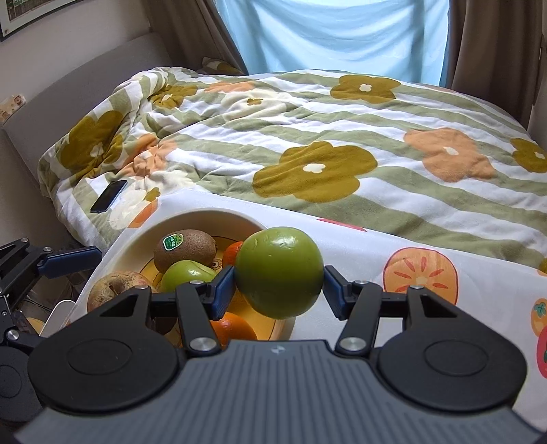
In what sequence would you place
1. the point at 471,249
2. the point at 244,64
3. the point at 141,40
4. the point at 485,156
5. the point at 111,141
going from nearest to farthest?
the point at 471,249 < the point at 485,156 < the point at 111,141 < the point at 141,40 < the point at 244,64

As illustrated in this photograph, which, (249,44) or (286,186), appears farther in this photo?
(249,44)

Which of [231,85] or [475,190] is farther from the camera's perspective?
[231,85]

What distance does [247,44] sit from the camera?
1289 mm

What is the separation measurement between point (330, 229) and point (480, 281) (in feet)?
0.576

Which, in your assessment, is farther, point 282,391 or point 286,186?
point 286,186

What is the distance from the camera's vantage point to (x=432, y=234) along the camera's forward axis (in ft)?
1.432

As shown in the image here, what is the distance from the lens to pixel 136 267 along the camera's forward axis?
0.794ft

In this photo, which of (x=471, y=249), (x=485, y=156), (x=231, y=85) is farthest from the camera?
(x=231, y=85)

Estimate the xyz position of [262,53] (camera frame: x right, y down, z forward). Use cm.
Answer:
(-8.1, -92.9, 130.7)

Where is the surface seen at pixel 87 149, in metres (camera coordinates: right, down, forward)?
(-0.664, -0.211, 0.699)

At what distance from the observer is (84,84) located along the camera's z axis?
82.6cm

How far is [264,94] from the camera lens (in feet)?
3.047

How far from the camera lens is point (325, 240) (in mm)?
253

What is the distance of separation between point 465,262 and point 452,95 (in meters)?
0.906

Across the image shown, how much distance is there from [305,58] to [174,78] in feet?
2.365

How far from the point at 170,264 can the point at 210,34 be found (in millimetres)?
1520

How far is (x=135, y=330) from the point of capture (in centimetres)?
5.6

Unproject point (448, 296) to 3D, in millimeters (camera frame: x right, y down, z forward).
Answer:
(158, 80, 186)

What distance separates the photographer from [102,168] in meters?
0.733

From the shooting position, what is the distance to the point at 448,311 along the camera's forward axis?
0.066 meters

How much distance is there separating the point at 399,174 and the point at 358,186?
11.6cm

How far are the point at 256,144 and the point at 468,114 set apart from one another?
0.773 metres
